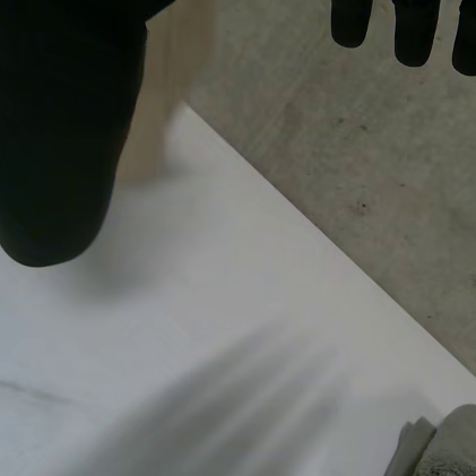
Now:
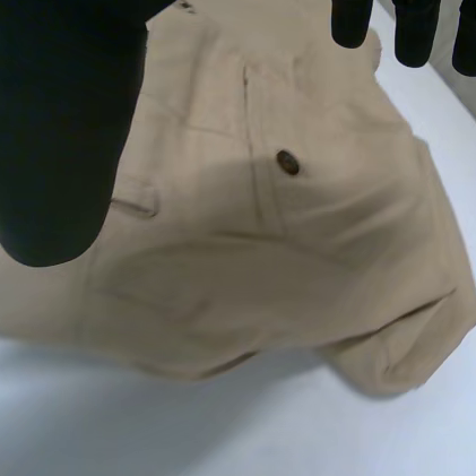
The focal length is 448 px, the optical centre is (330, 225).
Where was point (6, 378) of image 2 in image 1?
out of view
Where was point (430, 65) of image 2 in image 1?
[242, 156]
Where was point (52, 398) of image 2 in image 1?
out of view
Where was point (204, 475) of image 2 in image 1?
out of view
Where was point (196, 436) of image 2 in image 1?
out of view
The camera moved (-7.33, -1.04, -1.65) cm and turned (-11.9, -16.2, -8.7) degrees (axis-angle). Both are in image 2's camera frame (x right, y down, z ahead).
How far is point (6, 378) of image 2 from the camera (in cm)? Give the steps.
Match in image 1: out of view, so can't triangulate
Depth ≈ 17.3 cm
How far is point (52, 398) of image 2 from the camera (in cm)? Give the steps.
Match in image 1: out of view, so can't triangulate
Depth ≈ 17.8 cm
